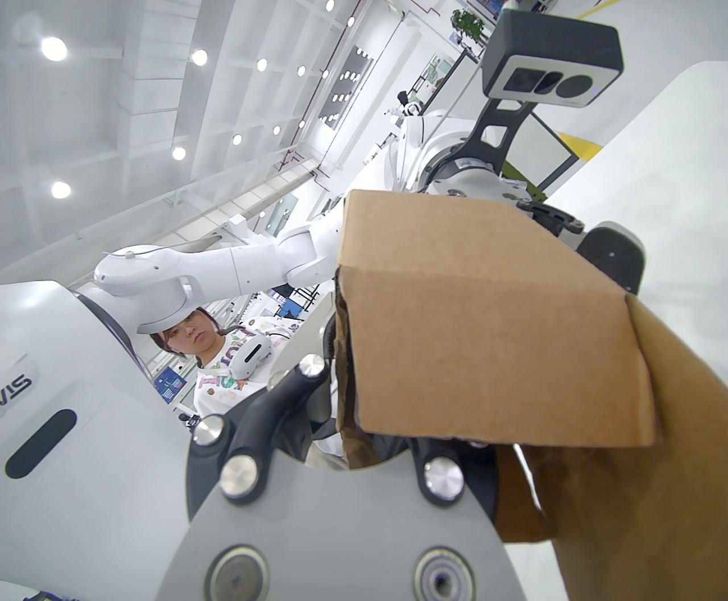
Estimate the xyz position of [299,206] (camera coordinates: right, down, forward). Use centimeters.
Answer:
(-136.5, -172.3, 603.9)

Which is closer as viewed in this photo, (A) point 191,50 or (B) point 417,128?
(B) point 417,128

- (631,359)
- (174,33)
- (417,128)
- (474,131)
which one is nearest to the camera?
(631,359)

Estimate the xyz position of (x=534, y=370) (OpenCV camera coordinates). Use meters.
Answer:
(0.043, 0.022, 0.065)

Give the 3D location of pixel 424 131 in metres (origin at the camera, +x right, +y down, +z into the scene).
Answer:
(0.066, -0.158, 0.277)

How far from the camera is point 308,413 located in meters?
0.08

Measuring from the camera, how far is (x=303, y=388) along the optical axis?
7.9 cm

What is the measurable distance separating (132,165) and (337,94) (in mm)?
4159

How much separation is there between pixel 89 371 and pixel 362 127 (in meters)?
6.18

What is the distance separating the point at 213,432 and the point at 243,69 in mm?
5823

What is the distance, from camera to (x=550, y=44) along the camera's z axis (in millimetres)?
123

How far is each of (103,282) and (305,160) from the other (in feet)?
21.52

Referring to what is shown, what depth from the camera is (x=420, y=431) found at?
6.1 centimetres

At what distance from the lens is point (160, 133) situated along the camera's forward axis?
3.97 m

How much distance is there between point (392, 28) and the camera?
4906 millimetres

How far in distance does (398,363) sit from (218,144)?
5967 millimetres

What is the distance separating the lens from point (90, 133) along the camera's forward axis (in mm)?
3282

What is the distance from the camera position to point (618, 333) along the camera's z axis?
6.6cm

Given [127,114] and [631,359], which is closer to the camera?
[631,359]

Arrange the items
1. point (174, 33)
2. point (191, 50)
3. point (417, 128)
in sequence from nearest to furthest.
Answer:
point (417, 128)
point (174, 33)
point (191, 50)

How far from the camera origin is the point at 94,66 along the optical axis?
9.426 feet

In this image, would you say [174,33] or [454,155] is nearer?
[454,155]

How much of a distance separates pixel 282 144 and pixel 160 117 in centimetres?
281.8
